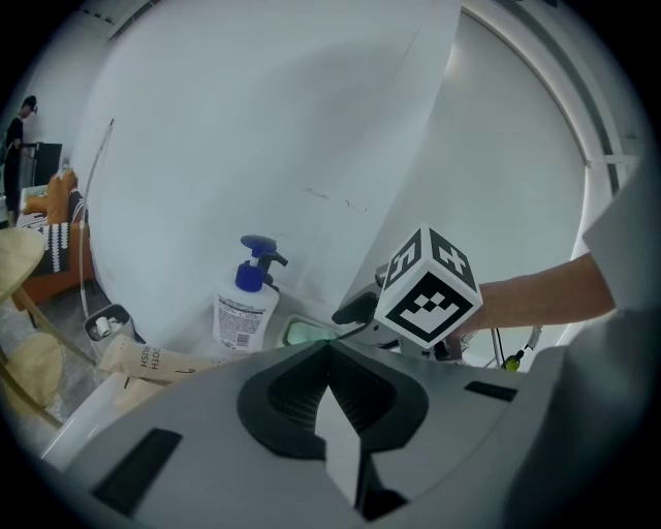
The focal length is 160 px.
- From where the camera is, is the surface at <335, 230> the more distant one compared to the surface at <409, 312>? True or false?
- true
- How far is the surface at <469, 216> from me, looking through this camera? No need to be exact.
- Depth: 0.42 meters.
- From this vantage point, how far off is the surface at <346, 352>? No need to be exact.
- Maybe 0.09 meters.
